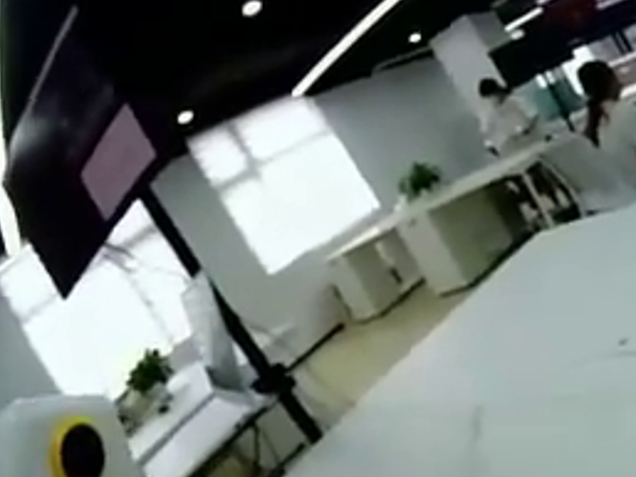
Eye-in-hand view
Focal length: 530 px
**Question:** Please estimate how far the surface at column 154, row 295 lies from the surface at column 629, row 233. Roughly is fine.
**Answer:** Roughly 4.6 m.

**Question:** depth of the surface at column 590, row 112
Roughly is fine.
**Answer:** Roughly 1.9 m.

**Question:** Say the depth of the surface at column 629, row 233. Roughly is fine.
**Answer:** Roughly 0.9 m.

